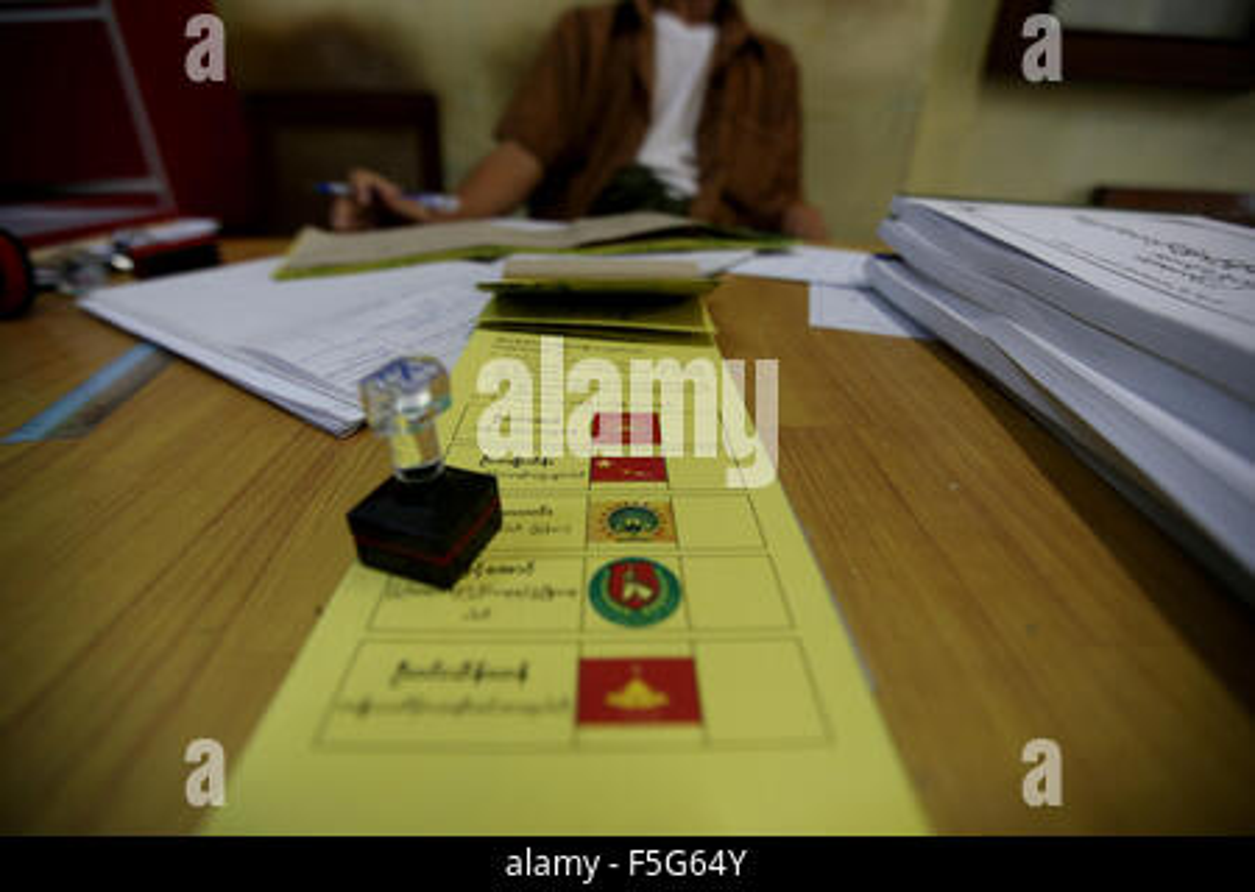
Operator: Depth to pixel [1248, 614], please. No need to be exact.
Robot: 178 mm.
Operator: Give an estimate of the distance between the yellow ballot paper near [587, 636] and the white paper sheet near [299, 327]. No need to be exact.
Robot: 232 mm.
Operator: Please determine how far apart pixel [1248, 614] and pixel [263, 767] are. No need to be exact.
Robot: 230 mm.
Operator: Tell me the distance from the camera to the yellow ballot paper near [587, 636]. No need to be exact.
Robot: 163 mm.
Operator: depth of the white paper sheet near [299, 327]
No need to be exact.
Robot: 322 mm.
